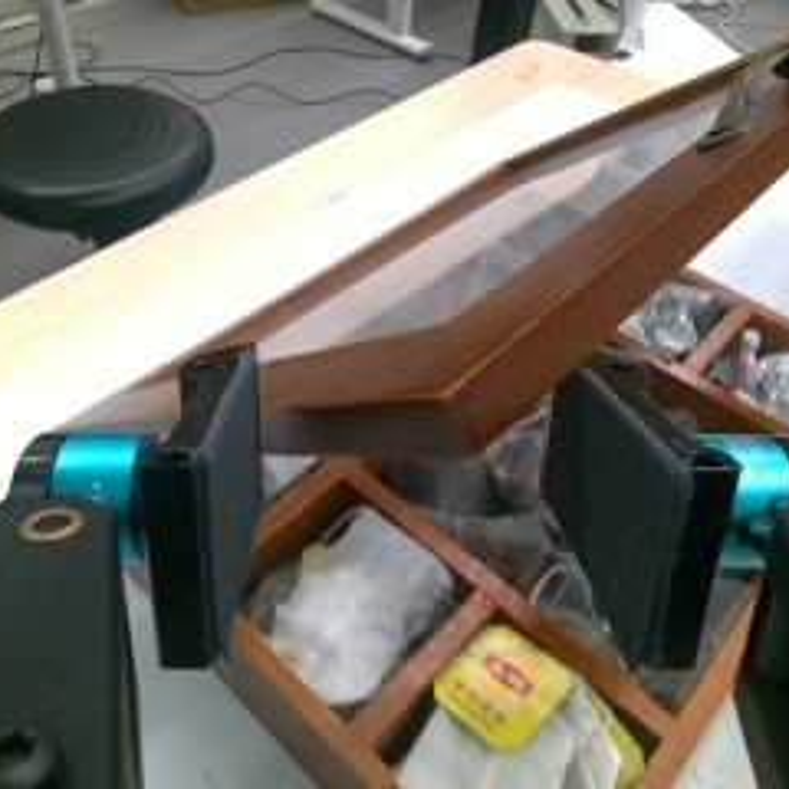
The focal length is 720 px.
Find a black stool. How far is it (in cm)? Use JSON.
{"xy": [93, 156], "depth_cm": 88.7}
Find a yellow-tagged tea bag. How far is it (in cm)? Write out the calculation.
Position in the image: (504, 682)
Endpoints: (469, 724), (535, 646)
Span in pixels = √((535 − 469)² + (724 − 646)²) = 102 px
Actual span ≈ 2.9 cm
Depth = focal length × actual span ÷ span in pixels = 720 × 2.9 ÷ 102 = 20.5 cm
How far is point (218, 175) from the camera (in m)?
1.649
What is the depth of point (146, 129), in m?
0.938
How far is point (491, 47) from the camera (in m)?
1.315
